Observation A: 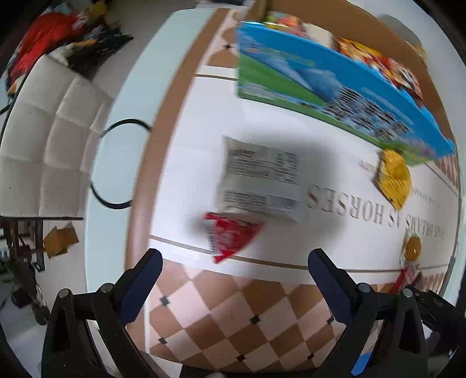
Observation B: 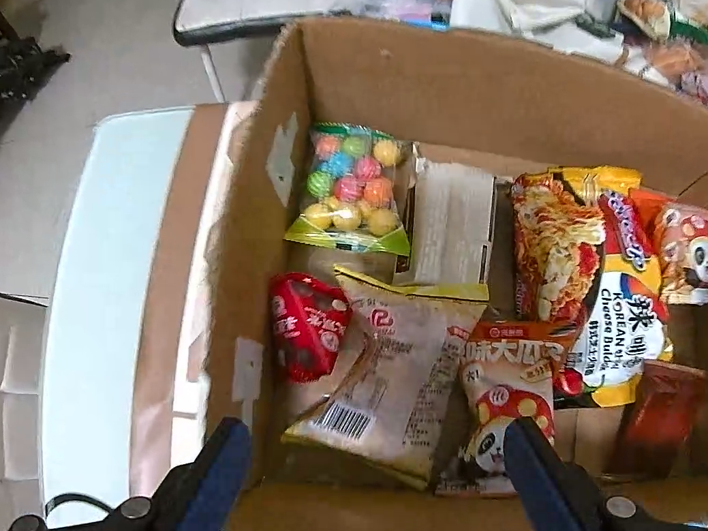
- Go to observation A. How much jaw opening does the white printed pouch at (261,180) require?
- 9.0 cm.
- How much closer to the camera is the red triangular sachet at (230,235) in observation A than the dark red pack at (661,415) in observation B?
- 3.6 cm.
